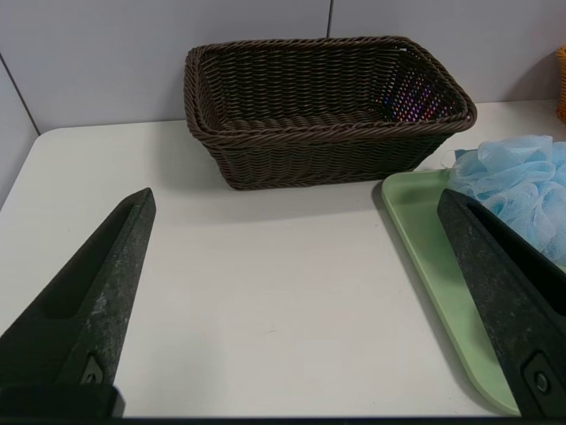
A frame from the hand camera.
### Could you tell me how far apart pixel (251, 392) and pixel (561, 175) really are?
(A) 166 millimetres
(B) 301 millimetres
(B)

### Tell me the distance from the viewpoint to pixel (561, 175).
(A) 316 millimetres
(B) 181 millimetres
(A)

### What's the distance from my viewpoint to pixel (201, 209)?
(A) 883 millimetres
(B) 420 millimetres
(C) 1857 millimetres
(B)

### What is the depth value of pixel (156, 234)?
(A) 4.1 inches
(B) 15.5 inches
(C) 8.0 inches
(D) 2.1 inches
(B)

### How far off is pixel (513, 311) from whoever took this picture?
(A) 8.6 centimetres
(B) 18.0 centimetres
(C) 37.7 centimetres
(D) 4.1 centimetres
(A)

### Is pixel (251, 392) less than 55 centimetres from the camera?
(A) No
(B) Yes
(B)

